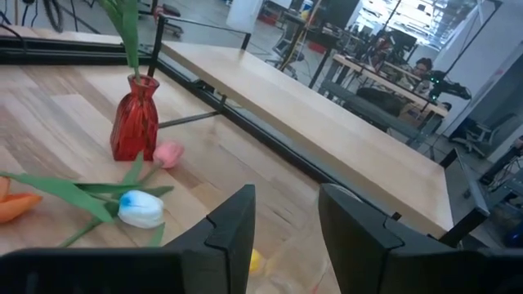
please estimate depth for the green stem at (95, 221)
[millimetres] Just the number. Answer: 267
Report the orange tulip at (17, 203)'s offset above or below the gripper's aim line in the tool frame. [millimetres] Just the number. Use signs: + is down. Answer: 74
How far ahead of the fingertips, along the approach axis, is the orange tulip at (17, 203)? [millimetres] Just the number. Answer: 106
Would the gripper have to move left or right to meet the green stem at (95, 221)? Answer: left
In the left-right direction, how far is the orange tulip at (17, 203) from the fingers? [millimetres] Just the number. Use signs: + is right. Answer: -231
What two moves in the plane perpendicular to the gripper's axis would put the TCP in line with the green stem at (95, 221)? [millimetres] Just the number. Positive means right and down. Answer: (-181, 108)
